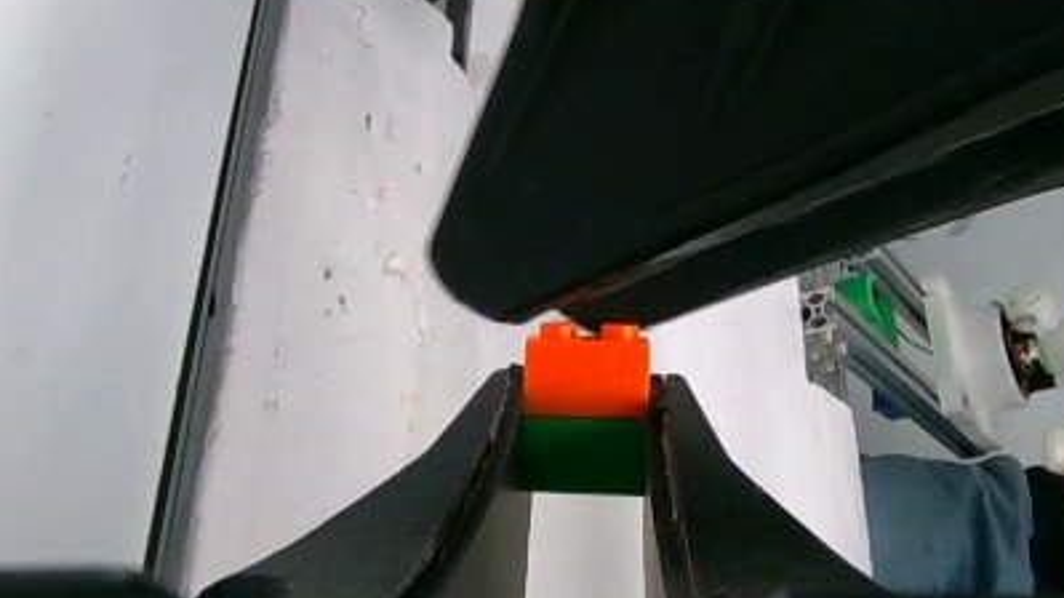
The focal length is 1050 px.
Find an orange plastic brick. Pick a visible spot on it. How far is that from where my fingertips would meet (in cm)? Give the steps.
Where the fingertips would meet: at (589, 392), depth ≈ 14.9 cm
Orange plastic brick: at (577, 375), depth ≈ 13.1 cm
Ahead = object depth - fingertip depth = 13.1 - 14.9 = -1.8 cm
Right of the fingertips ≈ -0.1 cm
Down from the fingertips ≈ -0.4 cm
Total distance = √(ahead² + right² + down²) = √((-1.8)² + (-0.1)² + (-0.4)²) = 1.8 cm
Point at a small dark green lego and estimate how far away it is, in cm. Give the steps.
Pixel: (572, 455)
Opposite edges: (521, 454), (644, 458)
Apparent span = √((644 - 521)² + (458 - 454)²) = 123 px
True span ≈ 1.3 cm
Distance = focal length × true span / apparent span = 1050 × 1.3 / 123 = 11.1 cm
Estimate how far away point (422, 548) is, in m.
0.08
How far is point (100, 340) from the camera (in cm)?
31.3
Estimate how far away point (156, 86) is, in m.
0.35
